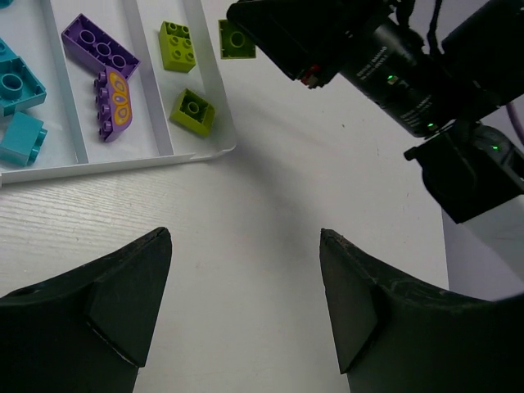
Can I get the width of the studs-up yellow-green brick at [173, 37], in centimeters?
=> 4 centimeters
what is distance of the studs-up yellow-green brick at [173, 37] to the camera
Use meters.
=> 0.36 meters
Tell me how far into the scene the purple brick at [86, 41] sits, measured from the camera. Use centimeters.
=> 30 centimeters
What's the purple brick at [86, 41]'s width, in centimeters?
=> 4 centimeters
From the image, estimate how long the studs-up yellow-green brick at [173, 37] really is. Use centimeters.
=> 5 centimeters
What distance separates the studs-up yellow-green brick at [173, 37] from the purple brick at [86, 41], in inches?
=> 4 inches
